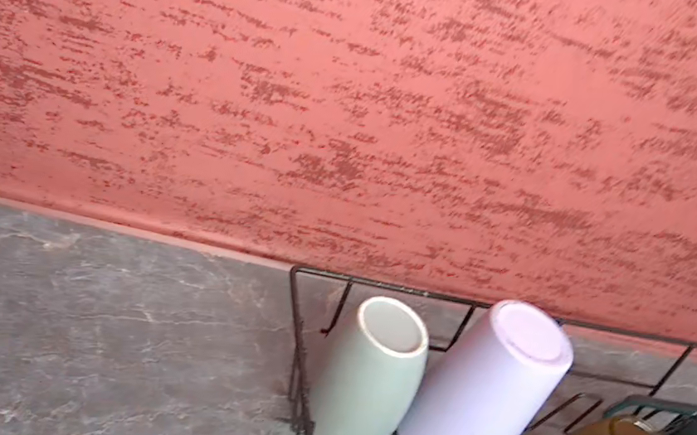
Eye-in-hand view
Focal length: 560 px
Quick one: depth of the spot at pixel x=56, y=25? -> The spot at pixel x=56, y=25 sits about 17.1 inches away.
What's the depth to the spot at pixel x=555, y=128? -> The camera is 21.5 inches from the spot at pixel x=555, y=128.
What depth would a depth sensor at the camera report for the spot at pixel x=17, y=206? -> Maybe 19.9 inches.
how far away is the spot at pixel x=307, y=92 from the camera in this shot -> 19.5 inches.
